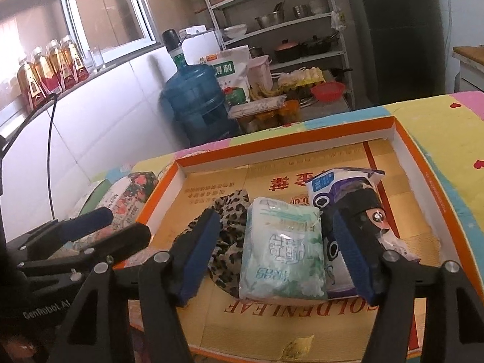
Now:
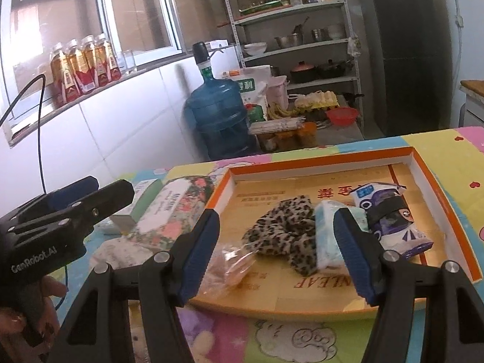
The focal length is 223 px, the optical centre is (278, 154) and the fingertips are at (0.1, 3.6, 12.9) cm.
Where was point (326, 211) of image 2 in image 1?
[254, 215]
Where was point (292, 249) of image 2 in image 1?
[217, 264]
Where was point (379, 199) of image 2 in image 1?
[339, 193]
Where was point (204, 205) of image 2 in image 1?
[143, 205]
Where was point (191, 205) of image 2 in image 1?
[127, 207]
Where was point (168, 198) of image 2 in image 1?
[108, 200]
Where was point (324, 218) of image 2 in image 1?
[251, 225]
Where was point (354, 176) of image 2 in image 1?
[319, 158]
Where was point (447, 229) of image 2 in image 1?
[443, 232]
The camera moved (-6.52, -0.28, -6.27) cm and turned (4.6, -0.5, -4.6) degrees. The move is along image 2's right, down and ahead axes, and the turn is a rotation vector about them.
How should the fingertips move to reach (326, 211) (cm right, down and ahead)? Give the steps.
Same point in image 1: (254, 215)
Lens distortion: small
With the camera's turn undone = (254, 215) rotated by (-4.6, 0.5, 4.6) degrees = (250, 233)
Shift in x = 250 - 326 = -76 px
Pixels from centre = 250 - 278 = -28 px
Depth = (focal length * move right - pixels from centre * move ahead) / shift = (223 * (-6.52) - (-28) * (-6.27)) / (-76) = (-1453.96 - 175.56) / (-76) = -1629.52 / (-76) = 21.4 cm
Right of the camera ~ 4.8 cm
Down from the camera ~ 5.7 cm
From the fingertips = (right, down, depth) - fingertips = (4.8, 5.7, 21.4) - (0.1, 3.6, 12.9) = (4.7, 2.1, 8.5) cm
Would closing now pinch that exact spot? no
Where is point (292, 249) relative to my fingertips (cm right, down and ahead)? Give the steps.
Same point in image 1: (217, 264)
Lens distortion: too large to triangulate
Estimated depth ~ 20.7 cm
Right of the camera ~ 1.4 cm
Down from the camera ~ 9.4 cm
From the fingertips = (right, down, depth) - fingertips = (1.4, 9.4, 20.7) - (0.1, 3.6, 12.9) = (1.3, 5.8, 7.8) cm
Would closing now pinch that exact spot? no
